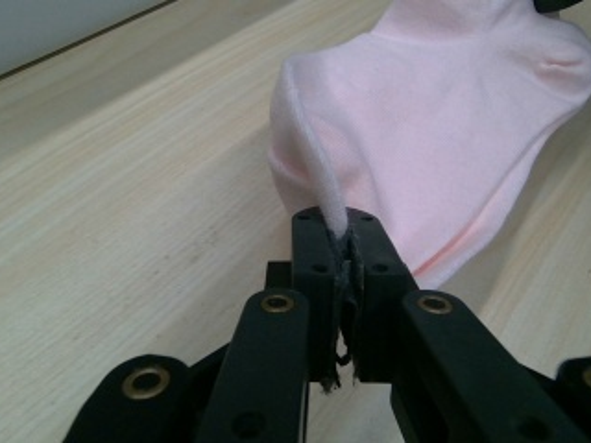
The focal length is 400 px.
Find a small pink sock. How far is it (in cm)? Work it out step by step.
Pixel: (418, 113)
Opposite edges: (328, 48), (523, 180)
Span in pixels = √((523 − 328)² + (180 − 48)²) = 235 px
Real span ≈ 8.8 cm
Distance from the camera = focal length × real span ÷ span in pixels = 400 × 8.8 ÷ 235 = 15.0 cm
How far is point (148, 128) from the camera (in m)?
0.176
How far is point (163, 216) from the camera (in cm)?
15.5
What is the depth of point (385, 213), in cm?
12.3
